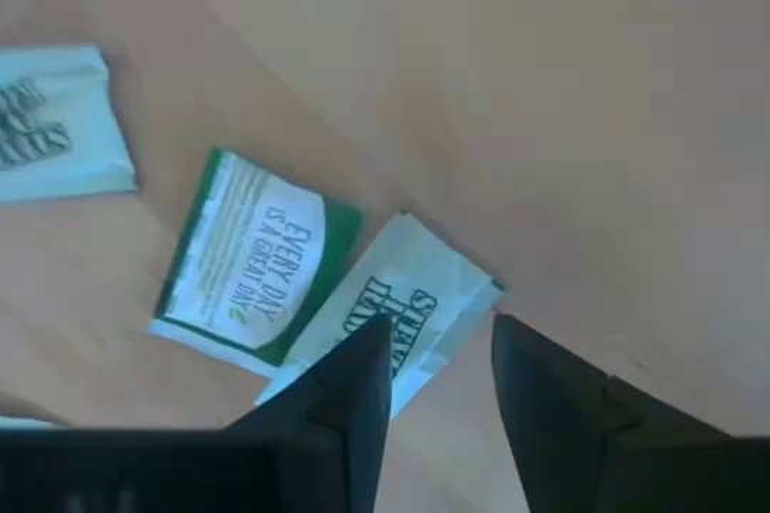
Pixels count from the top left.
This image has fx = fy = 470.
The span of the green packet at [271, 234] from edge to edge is 4.1 cm.
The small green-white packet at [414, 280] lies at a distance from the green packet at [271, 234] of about 3.8 cm.
